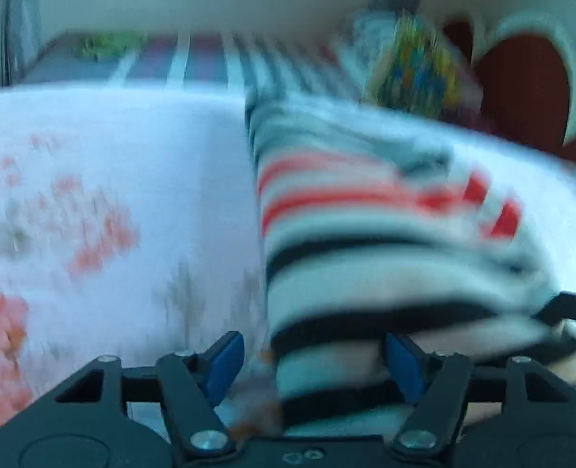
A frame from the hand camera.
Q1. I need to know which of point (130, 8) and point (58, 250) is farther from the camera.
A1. point (130, 8)

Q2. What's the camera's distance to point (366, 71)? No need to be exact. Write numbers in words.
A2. one hundred twenty-three centimetres

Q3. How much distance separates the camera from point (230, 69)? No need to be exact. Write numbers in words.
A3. one hundred fifteen centimetres

